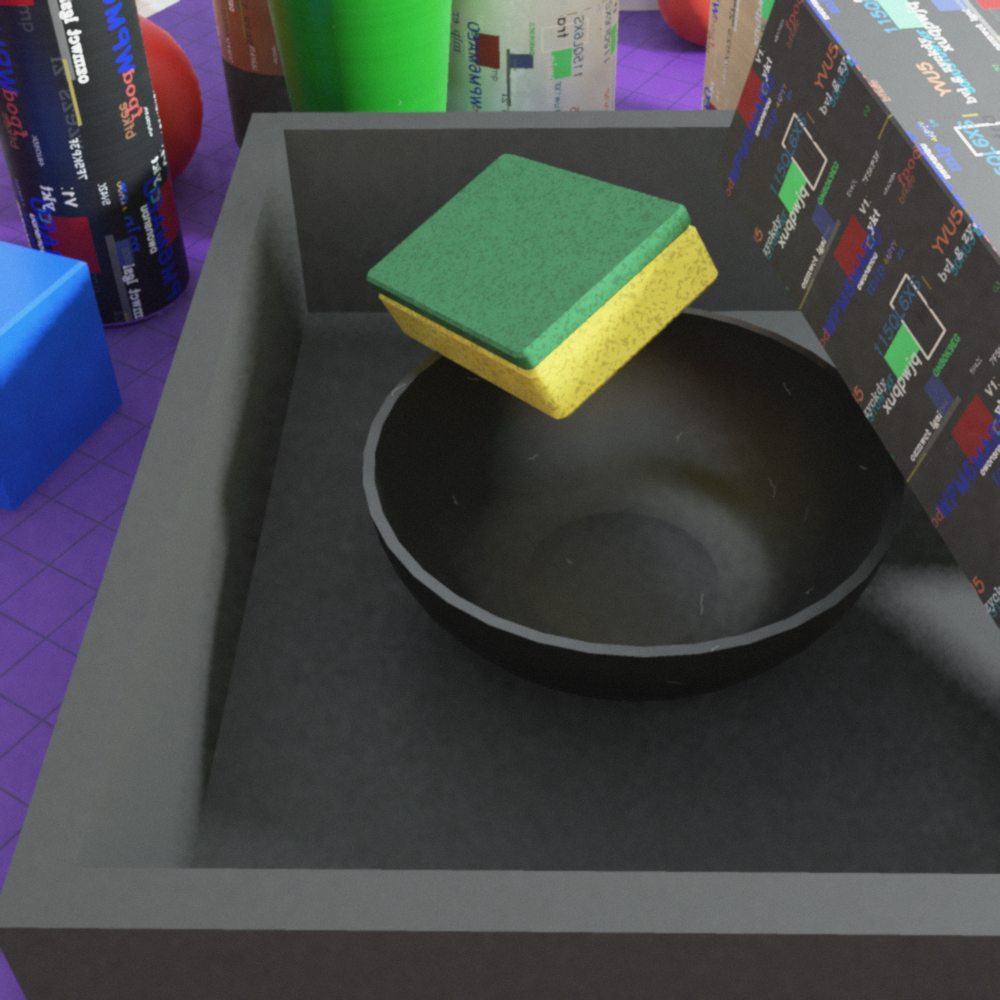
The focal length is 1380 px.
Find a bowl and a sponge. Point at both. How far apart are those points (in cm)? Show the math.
Bowl: pixel (637, 512), depth: about 41.1 cm
Sponge: pixel (544, 279), depth: about 34.9 cm
Offset in the image plane: about 6.7 cm
Depth offset = 41.1 - 34.9 = 6.2 cm
Distance = sqrt(offset in the image plane^2 + depth offset^2) = sqrt(6.7^2 + 6.2^2) = 9.1 cm
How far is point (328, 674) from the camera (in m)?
0.37
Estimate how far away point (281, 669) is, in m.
0.37
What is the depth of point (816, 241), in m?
0.36
